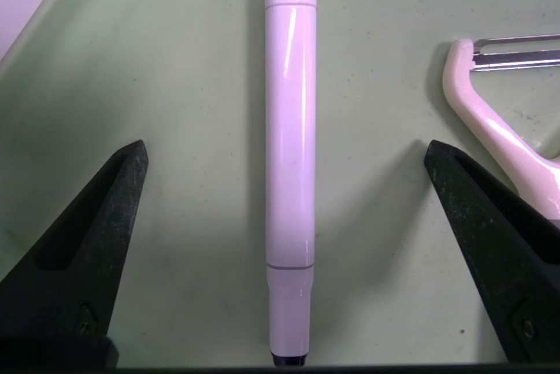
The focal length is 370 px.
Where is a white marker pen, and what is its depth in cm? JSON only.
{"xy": [291, 131], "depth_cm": 11.5}
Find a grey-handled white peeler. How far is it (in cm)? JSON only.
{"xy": [518, 142], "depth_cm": 11.5}
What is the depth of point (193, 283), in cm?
13.7
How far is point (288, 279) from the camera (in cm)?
12.0
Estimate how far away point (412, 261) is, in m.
0.133
